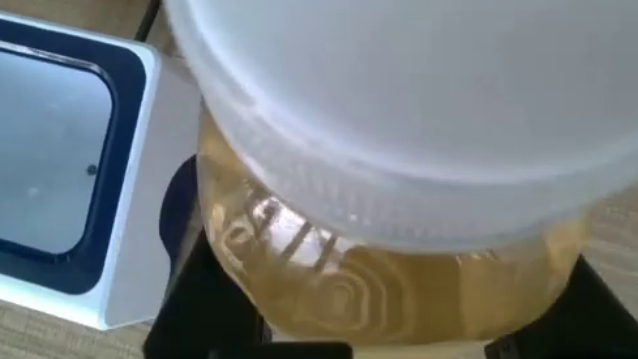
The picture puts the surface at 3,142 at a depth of 135 mm.
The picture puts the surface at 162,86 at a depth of 142 mm.
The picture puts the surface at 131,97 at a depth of 137 mm.
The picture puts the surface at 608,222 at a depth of 171 mm.
